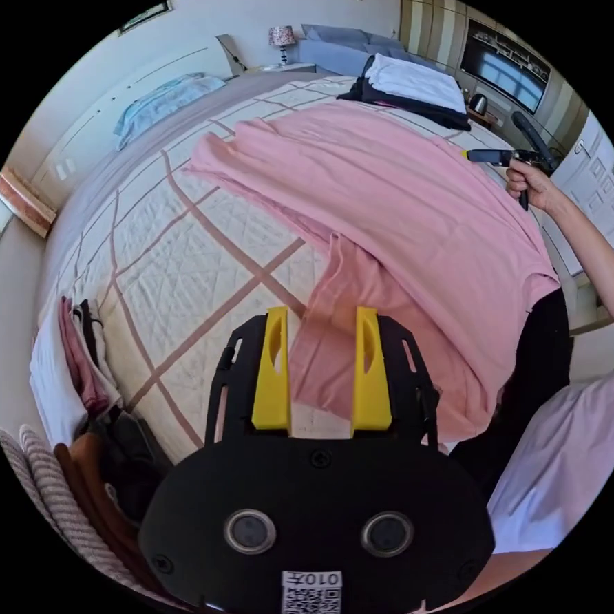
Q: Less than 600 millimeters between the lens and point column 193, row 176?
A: yes
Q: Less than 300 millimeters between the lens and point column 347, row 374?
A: yes
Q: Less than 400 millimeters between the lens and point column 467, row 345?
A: yes
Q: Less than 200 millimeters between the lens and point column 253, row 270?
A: no
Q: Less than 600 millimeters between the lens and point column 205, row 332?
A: yes
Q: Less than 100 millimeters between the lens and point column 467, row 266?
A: no
